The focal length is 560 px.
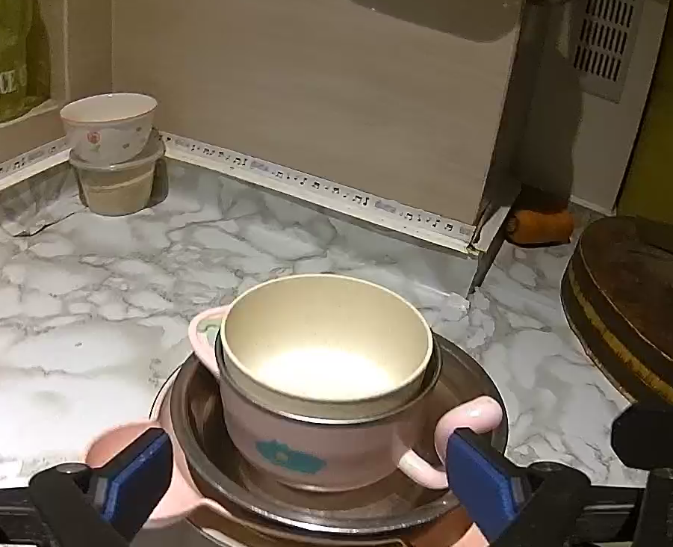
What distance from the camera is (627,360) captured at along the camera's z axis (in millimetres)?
459

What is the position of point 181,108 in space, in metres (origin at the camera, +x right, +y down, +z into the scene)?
(-0.184, -0.199, 0.637)

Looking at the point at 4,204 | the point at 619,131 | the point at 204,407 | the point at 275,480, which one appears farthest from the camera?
the point at 619,131

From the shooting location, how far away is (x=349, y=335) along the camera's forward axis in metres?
0.340

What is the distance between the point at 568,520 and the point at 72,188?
2.288 ft

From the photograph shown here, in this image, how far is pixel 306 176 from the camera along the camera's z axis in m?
0.603

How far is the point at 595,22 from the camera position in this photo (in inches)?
23.40

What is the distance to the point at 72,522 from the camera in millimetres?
73

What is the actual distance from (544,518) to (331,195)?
528 mm

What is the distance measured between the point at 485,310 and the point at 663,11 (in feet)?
1.438

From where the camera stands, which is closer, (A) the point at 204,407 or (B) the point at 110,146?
(A) the point at 204,407

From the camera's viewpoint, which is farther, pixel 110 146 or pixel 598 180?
pixel 598 180

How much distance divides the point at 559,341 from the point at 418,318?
10.97 inches

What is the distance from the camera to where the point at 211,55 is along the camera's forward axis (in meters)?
0.584

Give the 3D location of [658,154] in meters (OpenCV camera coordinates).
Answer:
(0.456, -0.174, 0.692)

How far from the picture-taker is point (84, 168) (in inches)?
22.70

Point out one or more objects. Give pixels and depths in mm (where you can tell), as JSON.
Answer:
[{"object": "cream bowl", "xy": [324, 359], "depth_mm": 337}, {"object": "steel bowl", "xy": [227, 471]}, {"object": "pink plate", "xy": [184, 489]}, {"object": "pink two-handled bowl", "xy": [309, 449], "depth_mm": 264}]

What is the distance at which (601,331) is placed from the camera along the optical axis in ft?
1.615
